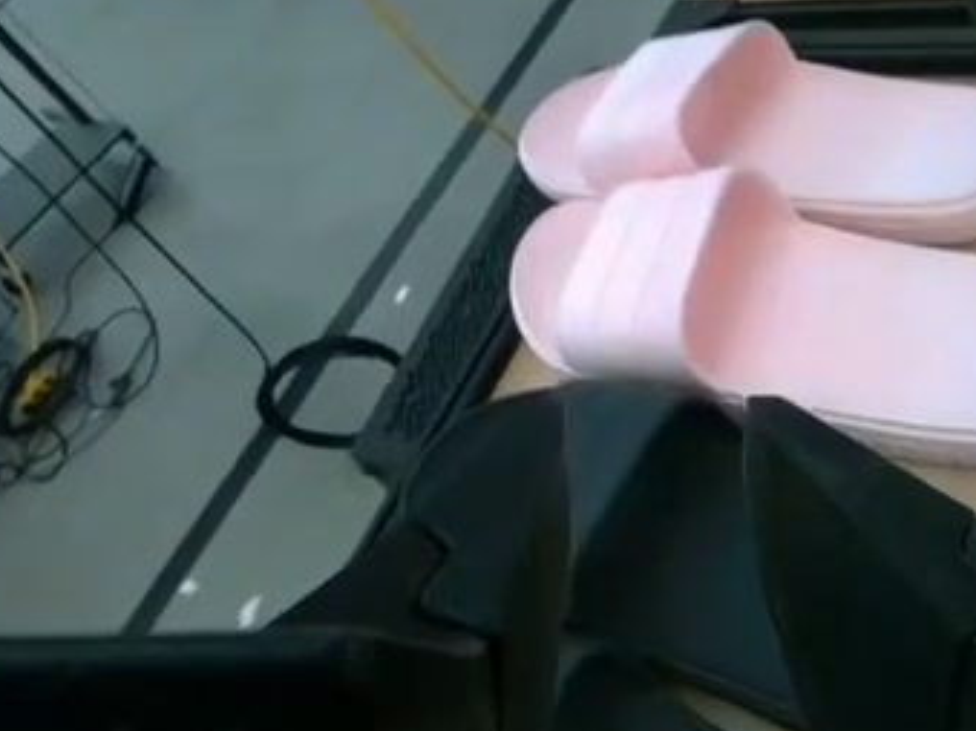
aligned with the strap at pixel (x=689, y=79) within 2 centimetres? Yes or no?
no
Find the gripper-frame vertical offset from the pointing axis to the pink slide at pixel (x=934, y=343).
down by 8.6 centimetres
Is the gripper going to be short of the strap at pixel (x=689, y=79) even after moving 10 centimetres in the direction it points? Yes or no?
yes
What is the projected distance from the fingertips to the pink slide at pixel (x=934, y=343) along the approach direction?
about 21.1 centimetres
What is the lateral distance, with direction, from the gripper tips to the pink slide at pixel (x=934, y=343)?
right by 12.3 centimetres
